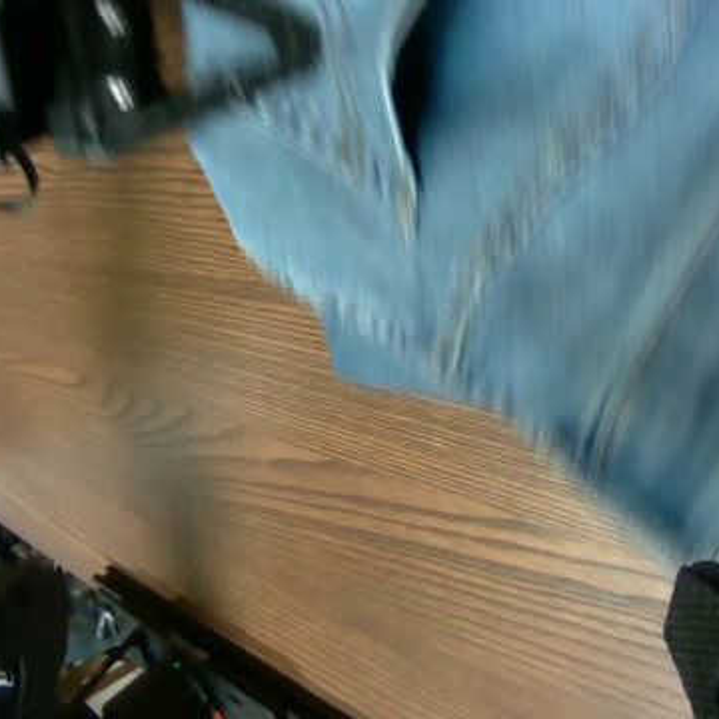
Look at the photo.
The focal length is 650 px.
Tell me the gap between the fingertips and the denim.
[1] 0.154 m
[2] 0.265 m
[1] 0.154 m
